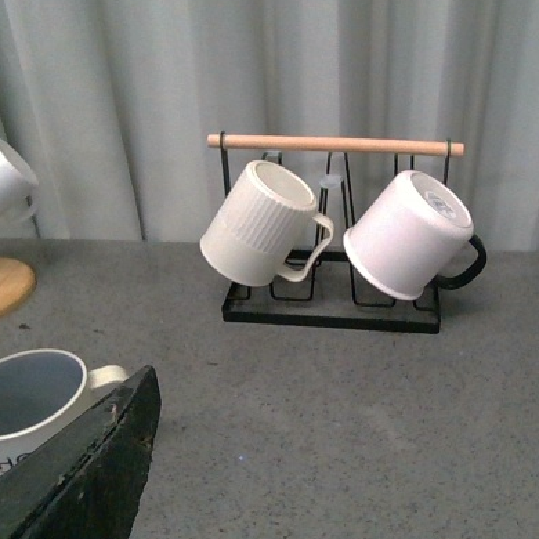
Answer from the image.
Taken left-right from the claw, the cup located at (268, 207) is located 63 millimeters to the left.
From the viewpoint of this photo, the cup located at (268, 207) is 486 millimeters away.
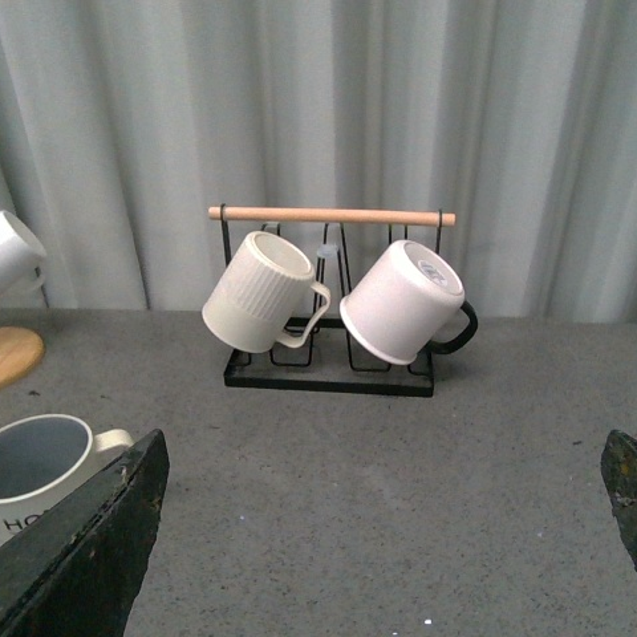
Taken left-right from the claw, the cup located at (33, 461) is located 232 millimeters to the left.
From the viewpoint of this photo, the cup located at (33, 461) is 393 millimeters away.
